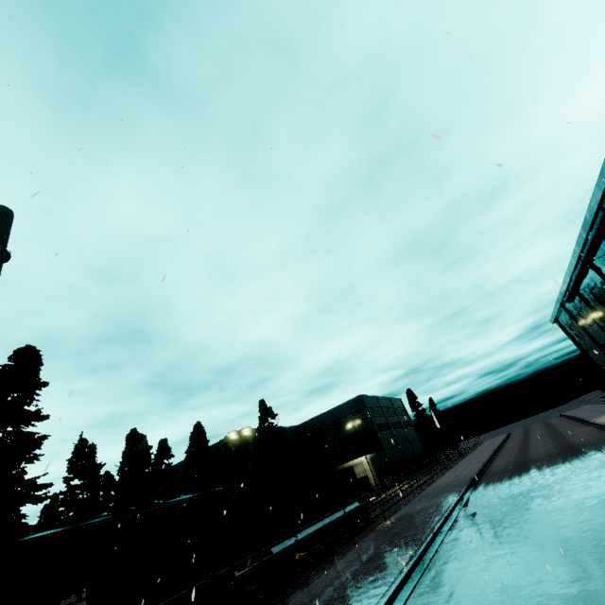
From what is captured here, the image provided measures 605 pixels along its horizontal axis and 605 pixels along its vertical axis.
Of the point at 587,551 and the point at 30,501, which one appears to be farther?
the point at 30,501

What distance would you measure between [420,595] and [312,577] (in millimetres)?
8170

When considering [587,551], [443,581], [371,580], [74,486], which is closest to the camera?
[587,551]

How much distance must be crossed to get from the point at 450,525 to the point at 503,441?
49367mm

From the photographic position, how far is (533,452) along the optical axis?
30.4 m

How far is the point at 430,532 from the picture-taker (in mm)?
14953

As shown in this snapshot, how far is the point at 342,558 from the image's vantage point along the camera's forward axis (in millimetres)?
16500

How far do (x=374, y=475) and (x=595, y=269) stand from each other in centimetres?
3779

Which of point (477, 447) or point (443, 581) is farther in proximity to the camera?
point (477, 447)

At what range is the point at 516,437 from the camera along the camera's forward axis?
55.8m

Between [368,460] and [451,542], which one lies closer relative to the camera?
[451,542]

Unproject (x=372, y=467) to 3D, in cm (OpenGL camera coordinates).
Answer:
(1061, -2485, -4556)

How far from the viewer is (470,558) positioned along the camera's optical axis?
436 inches

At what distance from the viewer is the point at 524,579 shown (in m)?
8.34

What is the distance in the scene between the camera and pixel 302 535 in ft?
57.0

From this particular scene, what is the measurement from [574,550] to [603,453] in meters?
15.3

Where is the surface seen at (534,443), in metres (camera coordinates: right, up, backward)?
(28.12, -17.13, -36.66)

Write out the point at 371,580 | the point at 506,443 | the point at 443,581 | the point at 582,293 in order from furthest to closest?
1. the point at 506,443
2. the point at 582,293
3. the point at 371,580
4. the point at 443,581

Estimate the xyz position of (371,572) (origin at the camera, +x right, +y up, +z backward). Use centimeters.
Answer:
(285, -1124, -1259)

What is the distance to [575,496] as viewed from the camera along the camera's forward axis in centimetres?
1334

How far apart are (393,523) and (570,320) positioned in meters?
51.0

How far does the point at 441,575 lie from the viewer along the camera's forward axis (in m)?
10.6

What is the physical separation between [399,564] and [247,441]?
105ft
